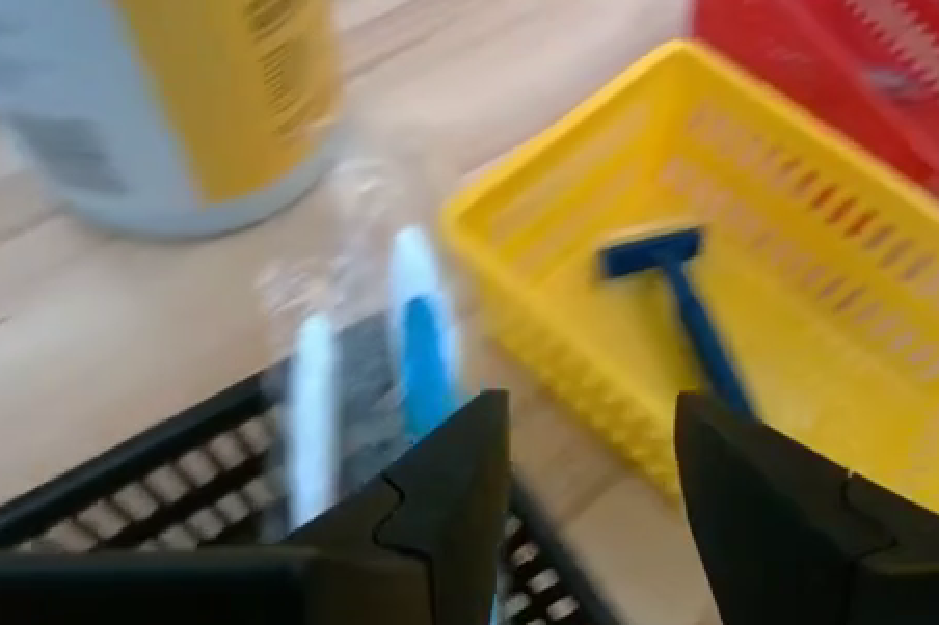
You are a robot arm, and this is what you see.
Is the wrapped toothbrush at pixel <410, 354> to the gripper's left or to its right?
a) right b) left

b) left

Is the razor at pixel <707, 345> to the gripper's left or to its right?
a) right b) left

a) right

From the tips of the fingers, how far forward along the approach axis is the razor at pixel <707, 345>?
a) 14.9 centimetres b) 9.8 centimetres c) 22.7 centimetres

b) 9.8 centimetres

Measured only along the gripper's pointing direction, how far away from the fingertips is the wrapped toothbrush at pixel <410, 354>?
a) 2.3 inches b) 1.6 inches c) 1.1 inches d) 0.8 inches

b) 1.6 inches

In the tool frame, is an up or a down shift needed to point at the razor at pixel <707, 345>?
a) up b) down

b) down

